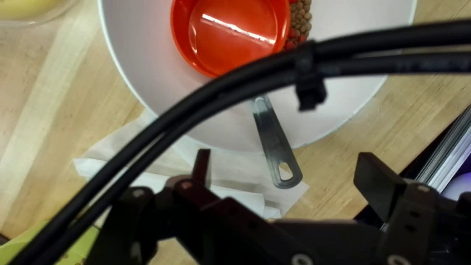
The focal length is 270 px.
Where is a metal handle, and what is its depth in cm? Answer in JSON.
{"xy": [275, 144], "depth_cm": 17.6}
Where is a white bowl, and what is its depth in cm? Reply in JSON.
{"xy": [162, 79], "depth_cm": 18.6}
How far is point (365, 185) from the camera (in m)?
0.151
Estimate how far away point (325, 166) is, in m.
0.270
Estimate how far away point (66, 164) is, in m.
0.263
